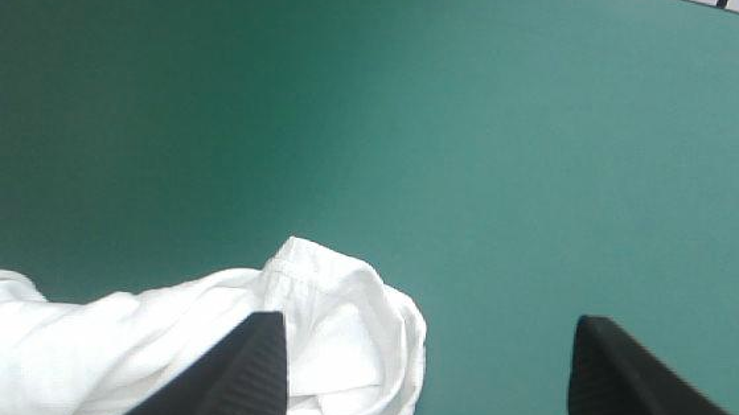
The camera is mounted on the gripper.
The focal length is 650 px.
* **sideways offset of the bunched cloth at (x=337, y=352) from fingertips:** 40 millimeters left
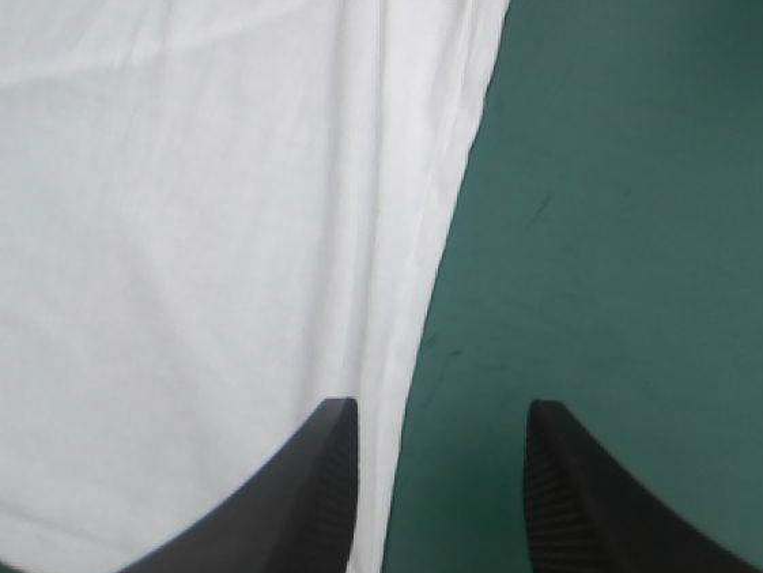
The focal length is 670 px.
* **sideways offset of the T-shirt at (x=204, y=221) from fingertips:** 110 millimeters left
